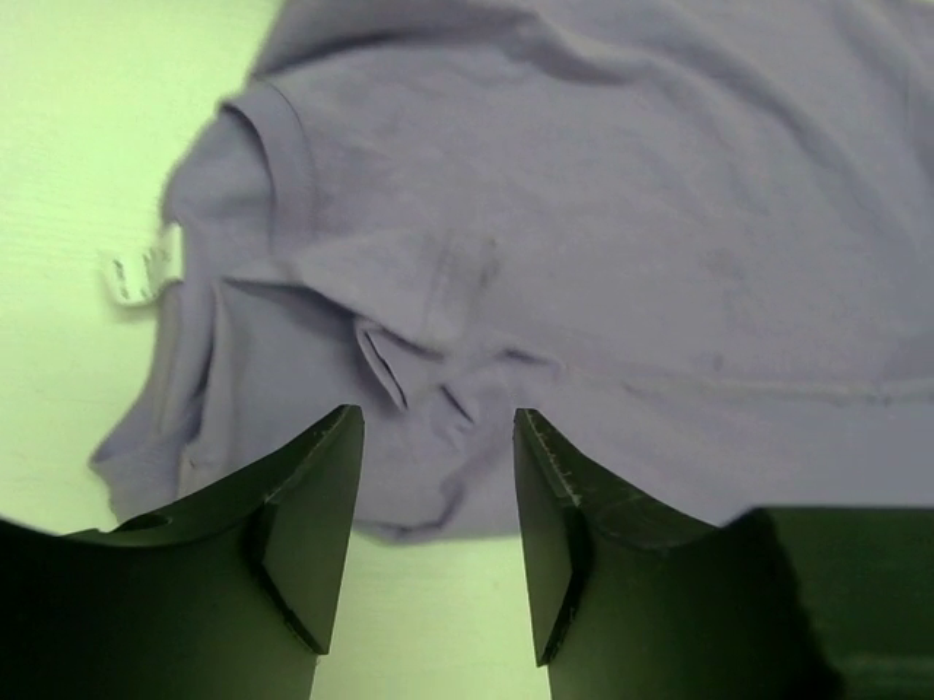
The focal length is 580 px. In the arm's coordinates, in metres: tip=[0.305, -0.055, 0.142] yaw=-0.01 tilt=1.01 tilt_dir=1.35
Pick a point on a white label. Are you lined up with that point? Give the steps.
White label: pixel (139, 270)
Where the gripper would land if lowered vertically: (363, 413)
Error right in the image ≈ -0.101 m
Error up in the image ≈ 0.064 m
Image right, in the arm's axes = (cos(yaw), sin(yaw)) = (cos(-0.01), sin(-0.01)) = (1.000, -0.010)
Image up, in the arm's axes = (-sin(yaw), cos(yaw)) = (0.010, 1.000)
Move = error right * image right + error up * image up = -0.101 * (1.000, -0.010) + 0.064 * (0.010, 1.000) = (-0.100, 0.065) m
Target = tip + move = (0.305, -0.055) + (-0.100, 0.065) = (0.205, 0.010) m
Length of the move = sqrt((-0.100)^2 + 0.065^2) = 0.119 m
Lined up (within 0.02 m)? 0.119 >= 0.02, so no
